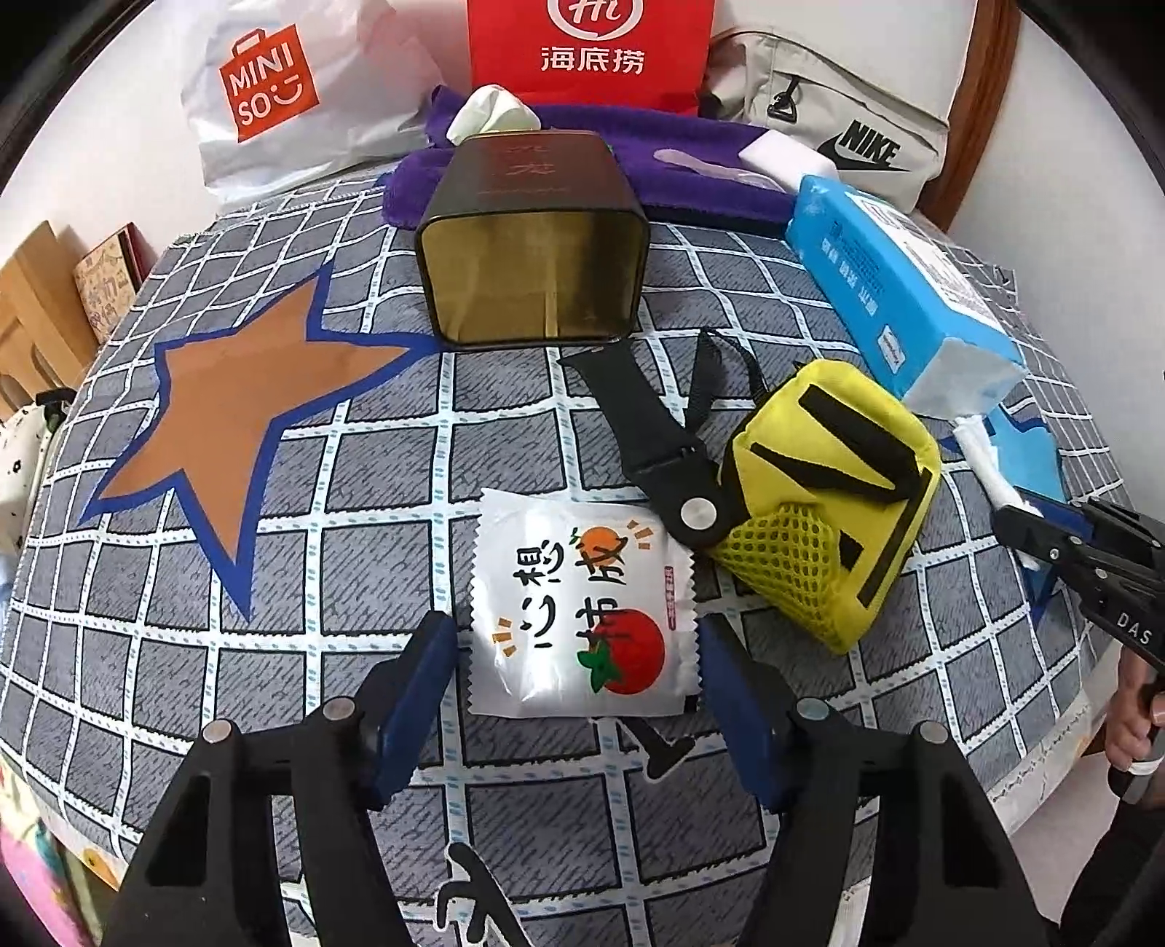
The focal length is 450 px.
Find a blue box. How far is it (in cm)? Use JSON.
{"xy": [932, 343], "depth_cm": 13.6}
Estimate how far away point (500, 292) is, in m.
0.149
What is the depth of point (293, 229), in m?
0.232
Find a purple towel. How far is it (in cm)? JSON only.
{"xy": [677, 195], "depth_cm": 21.5}
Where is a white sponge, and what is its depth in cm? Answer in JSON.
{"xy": [774, 156], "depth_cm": 26.7}
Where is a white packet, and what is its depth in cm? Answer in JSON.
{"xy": [580, 593], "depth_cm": 11.9}
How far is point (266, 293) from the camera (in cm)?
19.3
